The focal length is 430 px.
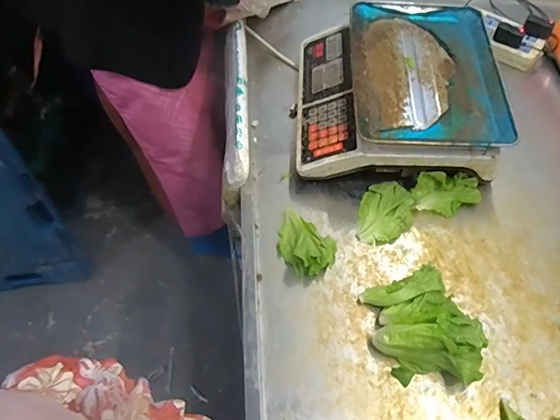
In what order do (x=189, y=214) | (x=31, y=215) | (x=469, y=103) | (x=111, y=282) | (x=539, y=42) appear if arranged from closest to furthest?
(x=469, y=103) < (x=539, y=42) < (x=189, y=214) < (x=31, y=215) < (x=111, y=282)

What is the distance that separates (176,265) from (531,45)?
3.888ft

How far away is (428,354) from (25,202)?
110.8 cm

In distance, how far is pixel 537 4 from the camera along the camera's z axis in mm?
917

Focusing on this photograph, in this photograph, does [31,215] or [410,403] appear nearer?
[410,403]

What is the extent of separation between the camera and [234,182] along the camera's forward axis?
66.2cm

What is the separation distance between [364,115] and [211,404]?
99.1 cm

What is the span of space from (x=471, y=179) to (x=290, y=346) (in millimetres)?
381

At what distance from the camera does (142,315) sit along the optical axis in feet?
4.650

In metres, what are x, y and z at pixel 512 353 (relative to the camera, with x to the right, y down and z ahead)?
(0.308, 0.190, 0.532)

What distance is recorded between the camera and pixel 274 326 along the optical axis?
0.574 metres

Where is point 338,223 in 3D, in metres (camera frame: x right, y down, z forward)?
(0.091, 0.021, 0.652)

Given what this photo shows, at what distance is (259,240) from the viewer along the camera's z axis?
2.102 feet

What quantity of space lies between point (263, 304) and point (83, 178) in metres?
1.117

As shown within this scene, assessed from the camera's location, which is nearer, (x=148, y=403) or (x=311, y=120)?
(x=148, y=403)

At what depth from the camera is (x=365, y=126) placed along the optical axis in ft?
2.033

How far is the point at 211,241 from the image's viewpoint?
1487mm

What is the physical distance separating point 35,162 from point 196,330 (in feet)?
2.190

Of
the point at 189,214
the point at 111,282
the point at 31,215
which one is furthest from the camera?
the point at 111,282

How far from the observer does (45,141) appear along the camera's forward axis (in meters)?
1.323

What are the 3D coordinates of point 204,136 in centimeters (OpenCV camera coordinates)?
(-16.1, -16.2, 99.4)

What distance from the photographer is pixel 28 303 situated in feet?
4.763

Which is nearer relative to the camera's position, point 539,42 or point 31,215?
point 539,42
